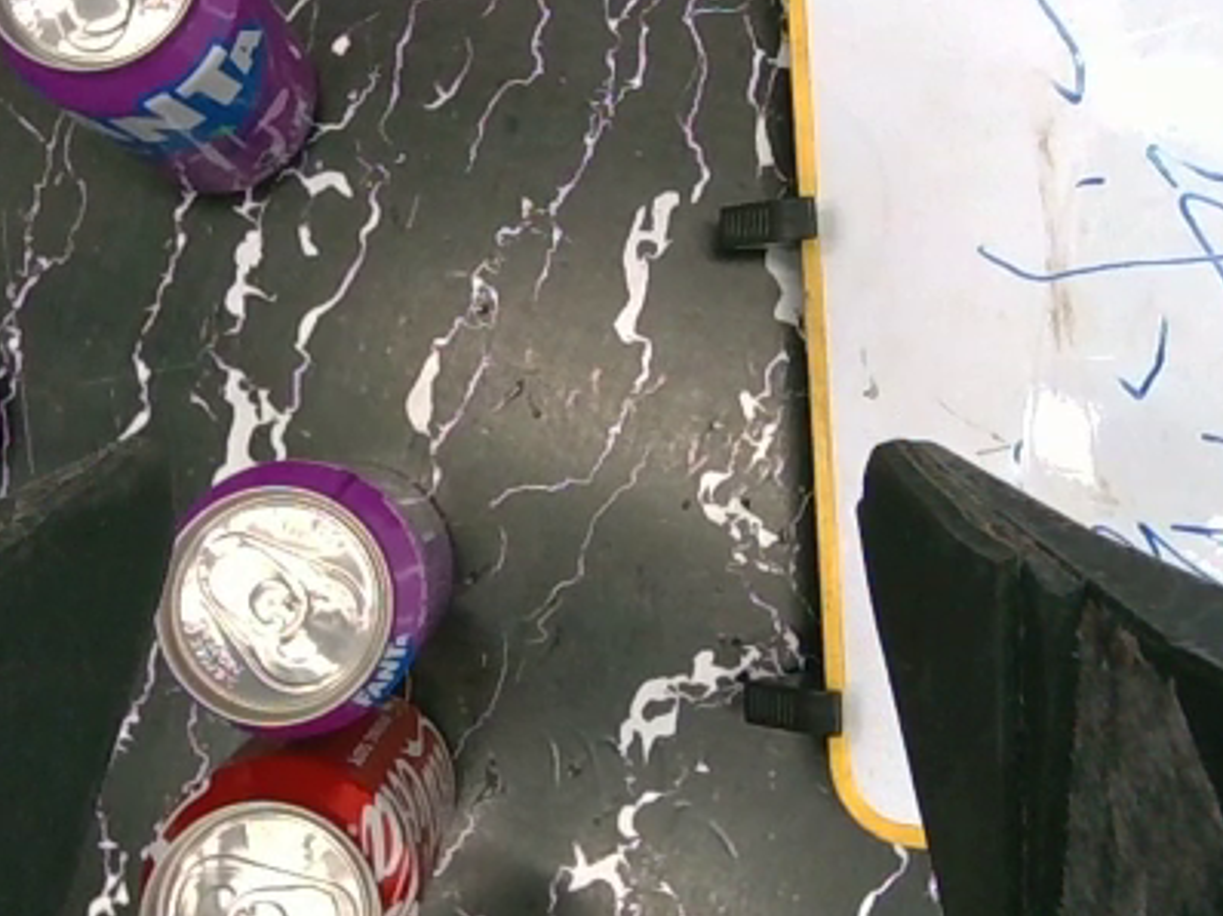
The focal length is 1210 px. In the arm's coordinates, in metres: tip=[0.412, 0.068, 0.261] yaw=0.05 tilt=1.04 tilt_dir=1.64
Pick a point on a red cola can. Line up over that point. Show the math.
Red cola can: pixel (290, 868)
Spot straight below the gripper: (559, 498)
Error right in the picture ≈ -0.057 m
Error up in the picture ≈ -0.084 m
Picture right, in the arm's axes = (cos(yaw), sin(yaw)) = (cos(0.05), sin(0.05)) = (0.999, 0.050)
Picture up, in the arm's axes = (-sin(yaw), cos(yaw)) = (-0.050, 0.999)
Move = error right × picture right + error up × picture up = -0.057 × (0.999, 0.050) + (-0.084) × (-0.050, 0.999) = (-0.053, -0.087) m
Target = tip + move = (0.412, 0.068) + (-0.053, -0.087) = (0.359, -0.019) m
Length of the move = √((-0.053)² + (-0.087)²) = 0.102 m
Lined up to begin with (within 0.02 m)? 0.102 ≥ 0.02, so no
